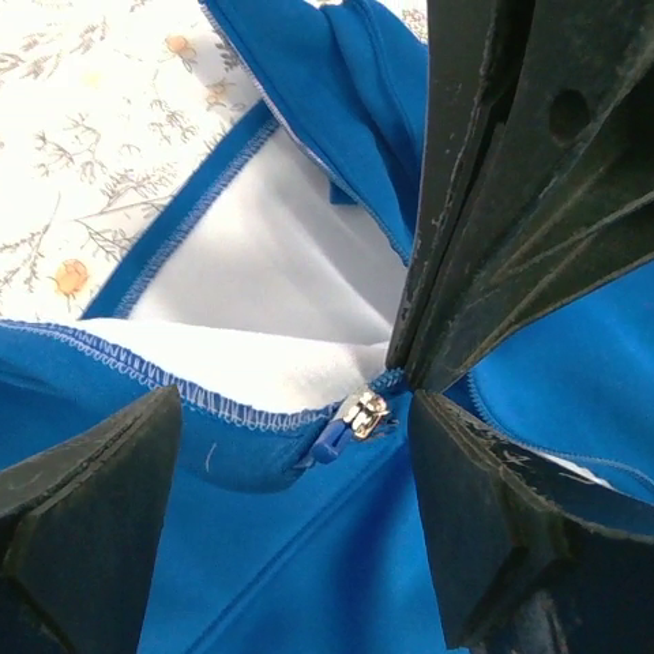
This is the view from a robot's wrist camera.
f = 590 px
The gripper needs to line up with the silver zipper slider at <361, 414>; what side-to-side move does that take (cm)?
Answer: Right: 1.6 cm.
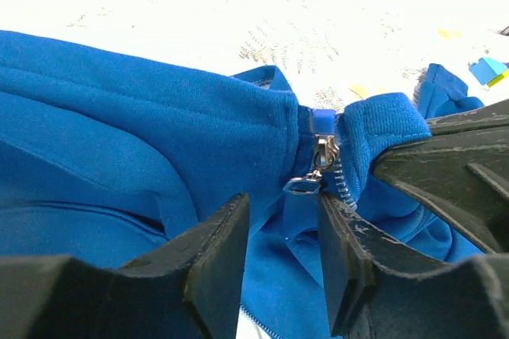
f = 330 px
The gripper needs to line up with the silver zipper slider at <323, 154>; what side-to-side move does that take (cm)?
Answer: Right: 1.5 cm.
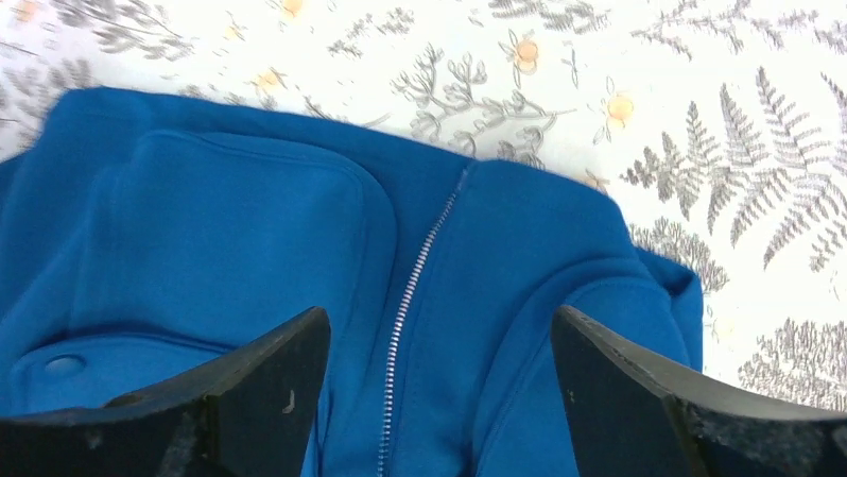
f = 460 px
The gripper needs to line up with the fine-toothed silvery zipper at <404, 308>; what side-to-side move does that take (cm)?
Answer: Left: 1.7 cm.
